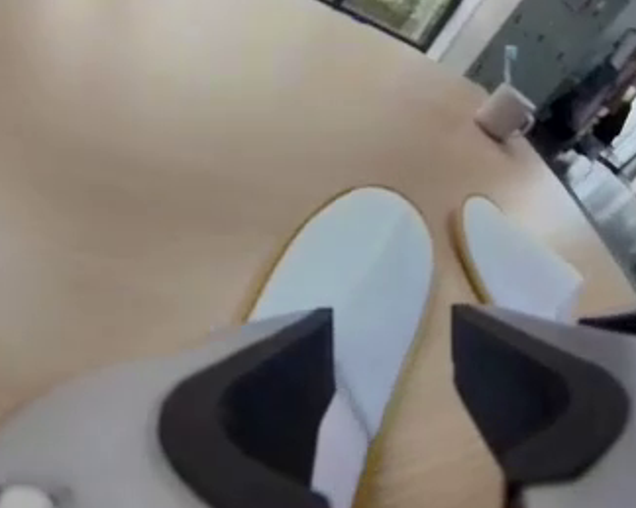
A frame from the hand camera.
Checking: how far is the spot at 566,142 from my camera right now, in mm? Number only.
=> 2152
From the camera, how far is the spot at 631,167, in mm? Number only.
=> 3126
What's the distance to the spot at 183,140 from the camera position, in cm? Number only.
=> 18.9
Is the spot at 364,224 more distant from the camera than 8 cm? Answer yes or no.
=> Yes.
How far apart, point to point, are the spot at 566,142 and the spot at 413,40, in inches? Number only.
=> 74.4
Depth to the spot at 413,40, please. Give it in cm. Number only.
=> 198.6
